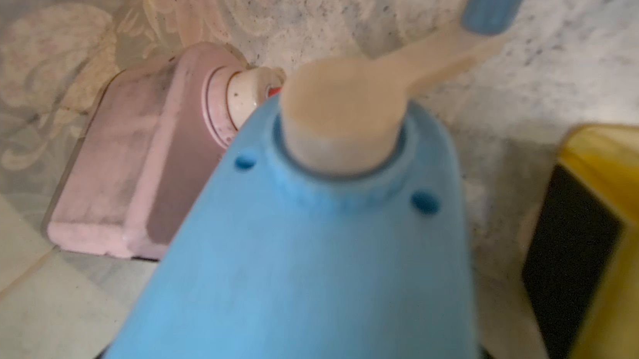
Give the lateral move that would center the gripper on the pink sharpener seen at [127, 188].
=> 0.055m left, approximately.
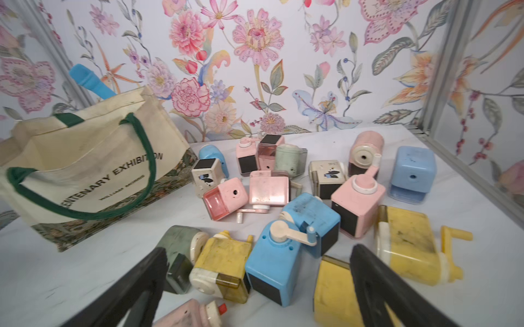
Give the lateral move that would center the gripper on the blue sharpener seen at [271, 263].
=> 0.019m right, approximately.
